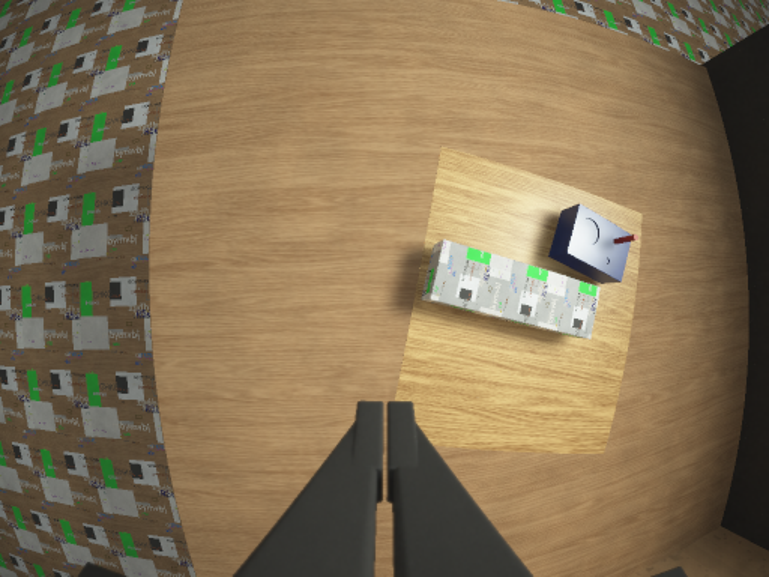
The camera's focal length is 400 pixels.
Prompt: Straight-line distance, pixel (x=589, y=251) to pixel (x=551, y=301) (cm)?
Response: 8.1

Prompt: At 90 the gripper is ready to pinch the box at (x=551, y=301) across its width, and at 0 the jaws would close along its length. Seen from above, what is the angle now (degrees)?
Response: 13

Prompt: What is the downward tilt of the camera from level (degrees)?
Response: 83

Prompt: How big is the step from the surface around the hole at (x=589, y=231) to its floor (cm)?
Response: 0.4

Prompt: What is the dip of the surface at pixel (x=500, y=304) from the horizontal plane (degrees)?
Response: 0

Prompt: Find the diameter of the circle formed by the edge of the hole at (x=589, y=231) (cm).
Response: 3.3

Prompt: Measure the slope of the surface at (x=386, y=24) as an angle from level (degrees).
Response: 0

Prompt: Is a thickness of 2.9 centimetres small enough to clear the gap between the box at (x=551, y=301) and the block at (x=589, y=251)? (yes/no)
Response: No.

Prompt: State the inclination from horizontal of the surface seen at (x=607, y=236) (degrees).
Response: 3

